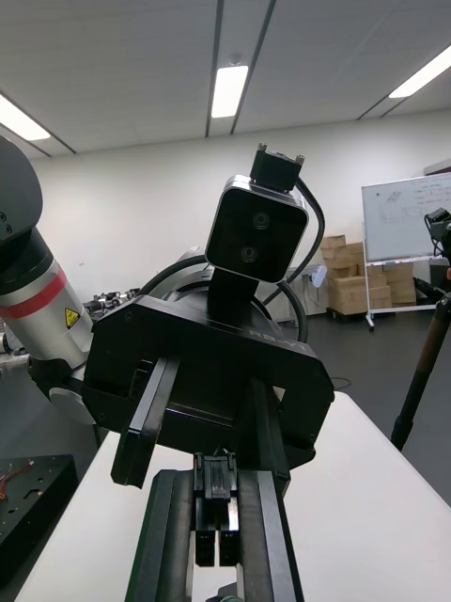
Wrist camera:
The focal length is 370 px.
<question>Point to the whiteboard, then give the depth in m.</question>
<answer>(404, 216), 4.07 m</answer>
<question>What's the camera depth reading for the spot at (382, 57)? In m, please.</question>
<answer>3.29</answer>
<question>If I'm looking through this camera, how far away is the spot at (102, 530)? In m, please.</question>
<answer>0.68</answer>
